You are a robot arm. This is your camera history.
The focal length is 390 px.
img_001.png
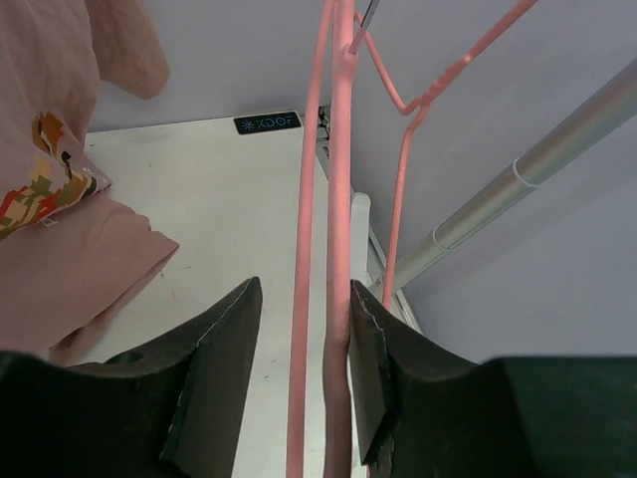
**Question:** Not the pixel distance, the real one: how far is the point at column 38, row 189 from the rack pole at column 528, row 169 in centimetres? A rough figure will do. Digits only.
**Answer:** 36

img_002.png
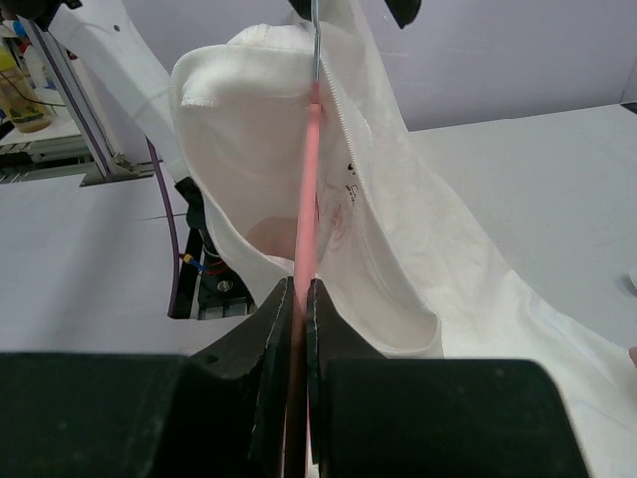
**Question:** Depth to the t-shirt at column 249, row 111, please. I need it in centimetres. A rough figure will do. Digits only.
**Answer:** 17

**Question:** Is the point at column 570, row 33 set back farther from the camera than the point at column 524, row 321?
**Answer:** Yes.

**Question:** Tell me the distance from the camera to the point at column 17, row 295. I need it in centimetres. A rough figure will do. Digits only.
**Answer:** 54

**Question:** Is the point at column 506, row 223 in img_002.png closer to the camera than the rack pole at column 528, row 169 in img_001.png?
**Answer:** No.

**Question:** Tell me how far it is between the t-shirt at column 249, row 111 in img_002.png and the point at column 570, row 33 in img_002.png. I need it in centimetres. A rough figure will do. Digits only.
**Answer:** 80

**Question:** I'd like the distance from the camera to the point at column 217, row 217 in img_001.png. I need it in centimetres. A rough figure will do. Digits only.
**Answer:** 55

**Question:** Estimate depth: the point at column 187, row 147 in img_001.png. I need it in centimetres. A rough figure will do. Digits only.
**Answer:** 59

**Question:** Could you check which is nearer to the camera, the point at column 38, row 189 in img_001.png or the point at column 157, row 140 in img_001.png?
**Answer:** point at column 38, row 189 in img_001.png

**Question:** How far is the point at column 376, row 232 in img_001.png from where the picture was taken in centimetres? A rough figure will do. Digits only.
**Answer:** 66

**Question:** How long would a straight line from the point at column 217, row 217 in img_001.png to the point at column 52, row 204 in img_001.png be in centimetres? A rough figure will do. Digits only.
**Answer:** 23

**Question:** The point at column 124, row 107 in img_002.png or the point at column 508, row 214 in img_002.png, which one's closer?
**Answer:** point at column 124, row 107 in img_002.png

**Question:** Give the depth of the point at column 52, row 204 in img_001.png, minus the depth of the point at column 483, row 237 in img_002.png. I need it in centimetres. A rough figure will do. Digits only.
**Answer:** -15

